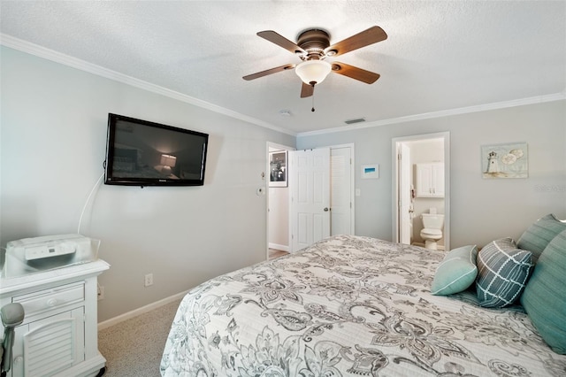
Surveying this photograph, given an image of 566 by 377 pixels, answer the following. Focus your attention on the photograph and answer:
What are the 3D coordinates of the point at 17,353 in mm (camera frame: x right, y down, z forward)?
(-1524, 946, 1424)

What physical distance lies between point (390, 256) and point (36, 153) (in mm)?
2999

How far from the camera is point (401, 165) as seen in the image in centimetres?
397

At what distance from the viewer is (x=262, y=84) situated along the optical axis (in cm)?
258

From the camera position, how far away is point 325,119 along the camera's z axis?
3930mm

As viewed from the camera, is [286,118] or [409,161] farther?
[409,161]

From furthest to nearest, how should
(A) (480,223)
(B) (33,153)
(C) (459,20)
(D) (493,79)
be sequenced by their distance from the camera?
1. (A) (480,223)
2. (D) (493,79)
3. (B) (33,153)
4. (C) (459,20)

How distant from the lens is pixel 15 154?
185 cm

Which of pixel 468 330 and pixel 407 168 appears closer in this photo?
pixel 468 330

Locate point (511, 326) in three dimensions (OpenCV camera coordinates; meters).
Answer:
(0.99, 0.60, 1.07)

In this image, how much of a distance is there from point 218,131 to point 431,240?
4367mm

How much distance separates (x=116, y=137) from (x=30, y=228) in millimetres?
946

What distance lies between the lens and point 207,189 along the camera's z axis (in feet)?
10.6

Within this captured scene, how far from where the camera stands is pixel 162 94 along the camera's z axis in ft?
9.01

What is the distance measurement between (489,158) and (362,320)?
3.27 m

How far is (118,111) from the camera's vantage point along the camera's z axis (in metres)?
2.40

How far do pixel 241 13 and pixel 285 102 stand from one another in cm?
158

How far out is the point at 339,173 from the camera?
4.45 metres

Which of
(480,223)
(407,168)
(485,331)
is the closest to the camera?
(485,331)

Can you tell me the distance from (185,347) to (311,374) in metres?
0.77

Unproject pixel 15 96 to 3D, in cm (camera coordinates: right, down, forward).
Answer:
(-200, -69, 185)

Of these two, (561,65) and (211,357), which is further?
(561,65)

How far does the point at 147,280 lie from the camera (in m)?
2.64
